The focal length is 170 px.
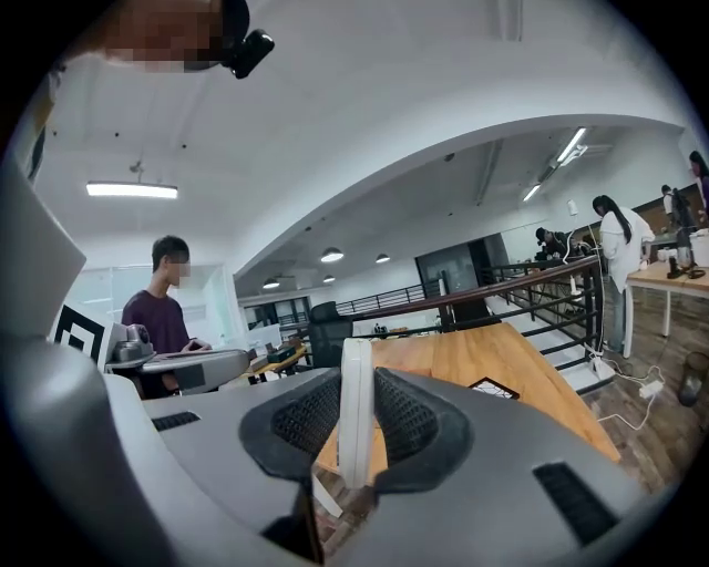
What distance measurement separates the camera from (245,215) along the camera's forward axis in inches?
106.18

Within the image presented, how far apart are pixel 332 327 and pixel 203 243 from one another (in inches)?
127.77

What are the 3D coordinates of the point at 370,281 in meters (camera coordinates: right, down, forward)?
(0.605, -0.057, 7.253)

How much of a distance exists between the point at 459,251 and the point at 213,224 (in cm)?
735.1

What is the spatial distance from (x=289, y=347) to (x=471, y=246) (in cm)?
651.6

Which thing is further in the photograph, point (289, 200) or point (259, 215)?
point (259, 215)

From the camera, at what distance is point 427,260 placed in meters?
6.207

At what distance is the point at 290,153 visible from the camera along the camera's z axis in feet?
6.163

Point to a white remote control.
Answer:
(356,404)

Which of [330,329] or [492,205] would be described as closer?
[330,329]

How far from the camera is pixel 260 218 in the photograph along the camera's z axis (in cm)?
243.4

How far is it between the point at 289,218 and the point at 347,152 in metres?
1.090

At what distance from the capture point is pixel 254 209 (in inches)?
100.34

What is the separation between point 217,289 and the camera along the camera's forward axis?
308.1 centimetres

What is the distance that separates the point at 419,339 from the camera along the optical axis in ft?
3.729

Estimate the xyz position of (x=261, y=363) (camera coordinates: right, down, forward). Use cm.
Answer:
(-89.0, 75.9, 135.9)

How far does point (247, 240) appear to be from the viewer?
272.0cm

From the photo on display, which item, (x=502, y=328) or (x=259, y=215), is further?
(x=259, y=215)
